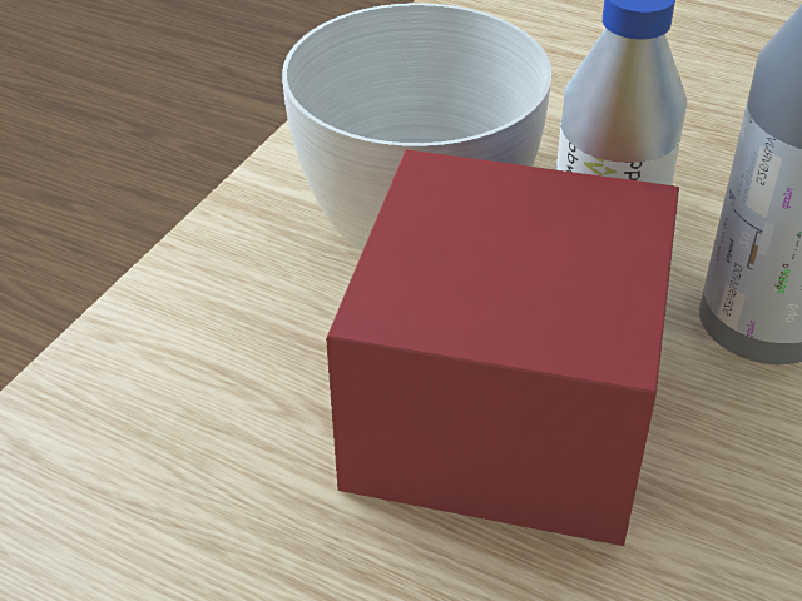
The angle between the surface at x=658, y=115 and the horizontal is 66 degrees.
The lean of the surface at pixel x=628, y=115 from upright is 24 degrees.
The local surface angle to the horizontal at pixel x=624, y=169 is 90 degrees.
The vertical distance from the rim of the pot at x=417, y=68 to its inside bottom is 0.085 m.
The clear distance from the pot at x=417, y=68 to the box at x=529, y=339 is 0.015 m.
